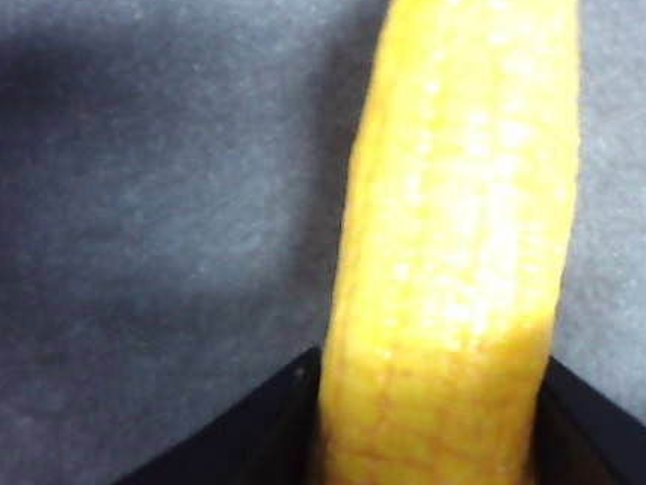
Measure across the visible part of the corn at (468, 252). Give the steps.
Actual size: about 3.5 cm
Edges: (343, 234), (562, 266)
Size in the image = sqrt((562 - 343)^2 + (266 - 234)^2) = 221 px
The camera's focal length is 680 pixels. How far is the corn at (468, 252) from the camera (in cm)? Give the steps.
Distance = focal length * actual size / size in the image = 680 * 3.5 / 221 = 10.8 cm
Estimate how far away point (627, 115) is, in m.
0.140
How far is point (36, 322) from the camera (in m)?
0.160
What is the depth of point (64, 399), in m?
0.161
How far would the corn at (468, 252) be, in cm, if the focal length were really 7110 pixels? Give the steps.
Distance = focal length * actual size / size in the image = 7110 * 3.5 / 221 = 112.6 cm
